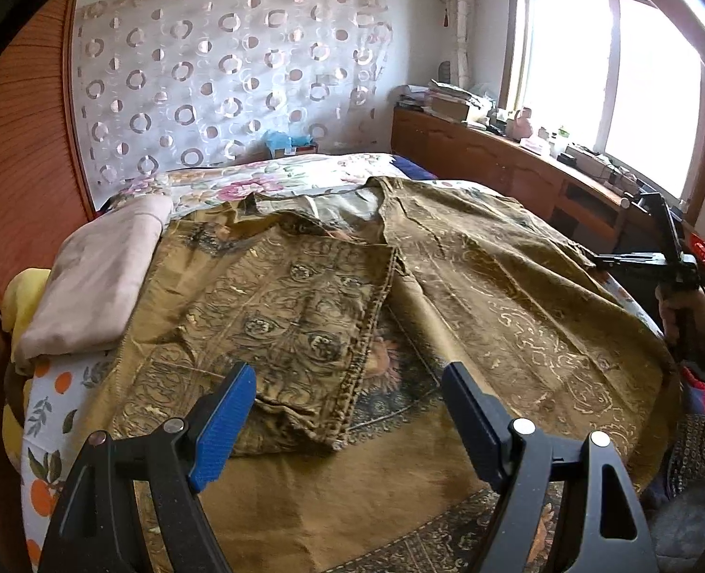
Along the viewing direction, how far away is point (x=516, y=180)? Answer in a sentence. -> Measured from the camera, point (x=516, y=180) is 132 centimeters away.
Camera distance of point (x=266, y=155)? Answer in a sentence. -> Point (x=266, y=155) appears at a camera distance of 181 centimeters.
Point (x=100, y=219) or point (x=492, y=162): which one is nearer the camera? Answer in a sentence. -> Comparing how far point (x=100, y=219) and point (x=492, y=162) are from the camera, the nearer is point (x=100, y=219).
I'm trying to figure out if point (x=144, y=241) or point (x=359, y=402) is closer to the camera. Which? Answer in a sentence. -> Comparing point (x=144, y=241) and point (x=359, y=402), the smaller distance from the camera belongs to point (x=359, y=402).
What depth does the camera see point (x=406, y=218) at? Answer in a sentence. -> As far as I can tell, point (x=406, y=218) is 33 centimeters from the camera.
